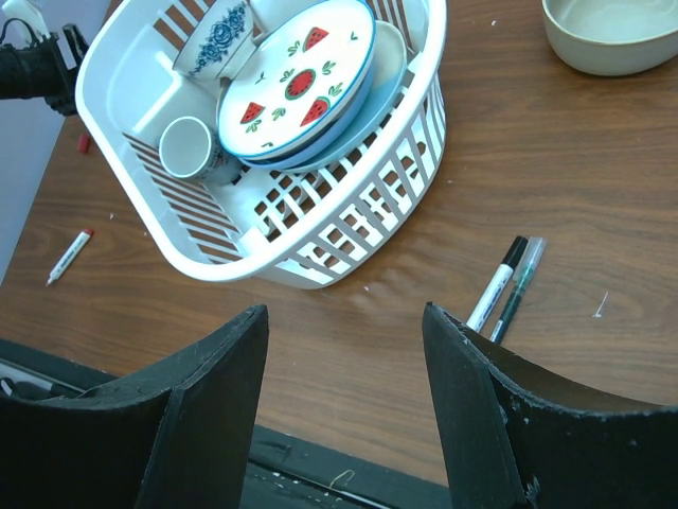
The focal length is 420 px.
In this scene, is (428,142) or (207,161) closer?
(428,142)

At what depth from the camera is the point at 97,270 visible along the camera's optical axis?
0.611 m

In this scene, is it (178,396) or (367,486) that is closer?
(178,396)

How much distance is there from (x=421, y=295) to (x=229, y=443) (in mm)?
324

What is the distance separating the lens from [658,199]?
1.151 ft

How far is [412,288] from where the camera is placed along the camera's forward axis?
0.415m

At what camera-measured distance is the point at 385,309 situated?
421mm

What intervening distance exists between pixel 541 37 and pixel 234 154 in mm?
343

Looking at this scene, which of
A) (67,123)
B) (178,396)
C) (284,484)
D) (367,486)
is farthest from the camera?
(67,123)

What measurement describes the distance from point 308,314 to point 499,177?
0.792ft

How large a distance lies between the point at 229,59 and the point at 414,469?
457 millimetres

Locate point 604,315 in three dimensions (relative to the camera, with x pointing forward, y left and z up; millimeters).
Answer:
(344, -214, -45)

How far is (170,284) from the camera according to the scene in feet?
1.790

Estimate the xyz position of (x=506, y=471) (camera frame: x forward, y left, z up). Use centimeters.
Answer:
(7.0, -2.7, -3.6)

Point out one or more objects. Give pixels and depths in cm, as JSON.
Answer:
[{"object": "red cap", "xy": [83, 143], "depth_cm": 70.4}, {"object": "dark pen", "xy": [520, 286], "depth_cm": 36.9}, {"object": "black cap", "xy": [515, 251], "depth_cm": 37.9}]

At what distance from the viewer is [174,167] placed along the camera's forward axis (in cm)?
46.7

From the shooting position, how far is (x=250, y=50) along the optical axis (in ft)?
1.553

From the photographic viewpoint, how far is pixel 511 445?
0.225ft
